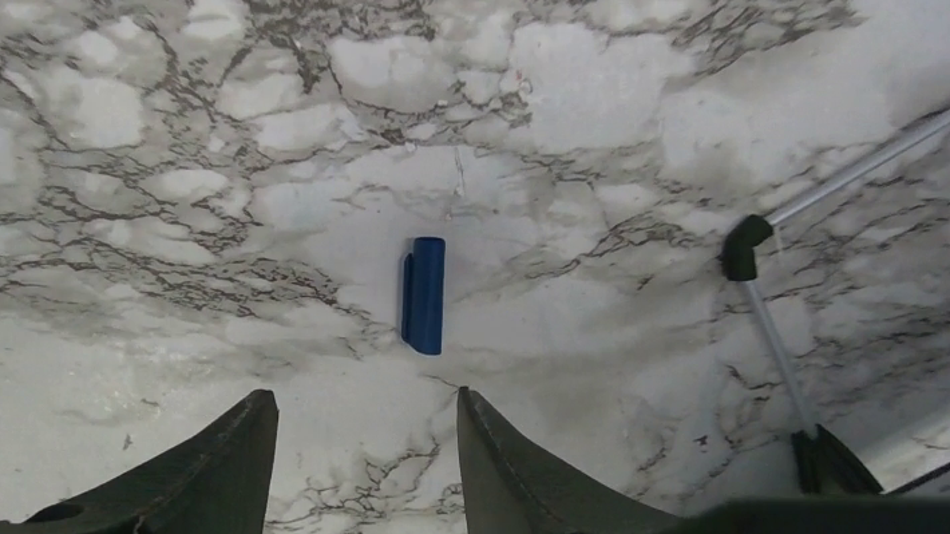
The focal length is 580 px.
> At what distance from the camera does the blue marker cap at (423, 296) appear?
20.3 cm.
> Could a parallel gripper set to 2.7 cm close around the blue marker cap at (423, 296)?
Yep.
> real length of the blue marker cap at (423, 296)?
4.1 cm.
